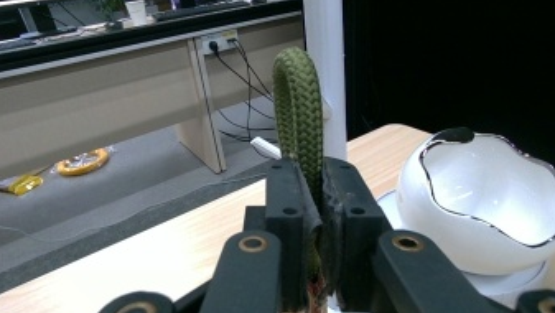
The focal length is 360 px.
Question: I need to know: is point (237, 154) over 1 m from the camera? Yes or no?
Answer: yes

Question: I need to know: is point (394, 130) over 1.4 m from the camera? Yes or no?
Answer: no

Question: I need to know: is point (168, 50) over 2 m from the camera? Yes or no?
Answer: no

